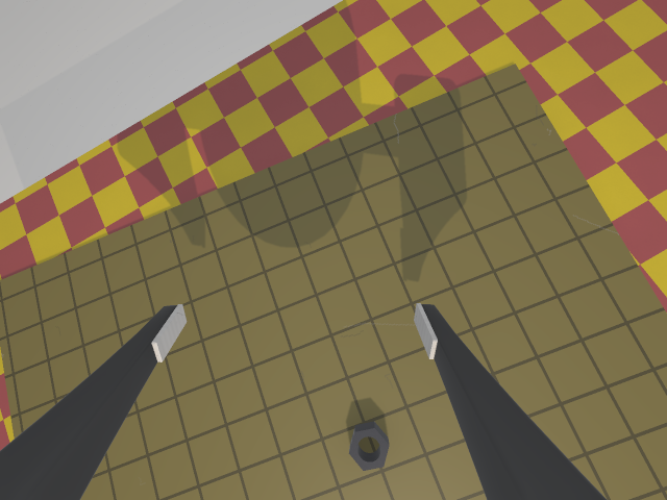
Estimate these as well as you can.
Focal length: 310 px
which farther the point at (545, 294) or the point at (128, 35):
the point at (128, 35)
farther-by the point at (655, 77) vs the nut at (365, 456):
22 mm
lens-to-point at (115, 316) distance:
170 mm
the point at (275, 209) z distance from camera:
170 mm
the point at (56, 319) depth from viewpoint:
173 mm
